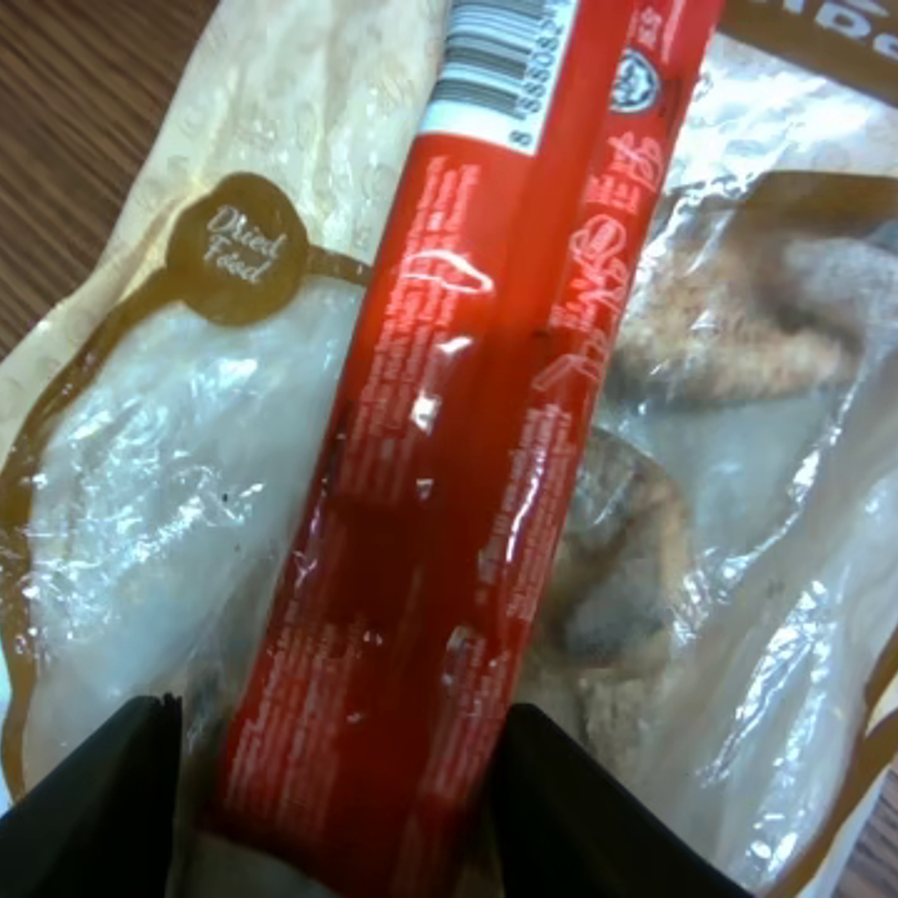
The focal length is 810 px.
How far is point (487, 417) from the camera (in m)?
0.090
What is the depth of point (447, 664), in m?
0.085
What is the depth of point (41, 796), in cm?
6.8
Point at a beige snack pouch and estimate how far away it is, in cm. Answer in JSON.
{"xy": [876, 375], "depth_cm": 9.8}
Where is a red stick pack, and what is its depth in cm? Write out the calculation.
Position in the image: (365, 724)
Edges: (340, 387), (576, 460)
Span in pixels = √((576 − 340)² + (460 − 387)²) = 247 px
Actual span ≈ 2.8 cm
Distance from the camera = focal length × actual span / span in pixels = 810 × 2.8 / 247 = 9.2 cm
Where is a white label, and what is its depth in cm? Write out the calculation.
Position in the image: (505, 38)
Edges: (446, 52), (557, 80)
Span in pixels = √((557 − 446)² + (80 − 52)²) = 114 px
Actual span ≈ 1.4 cm
Distance from the camera = focal length × actual span / span in pixels = 810 × 1.4 / 114 = 9.9 cm
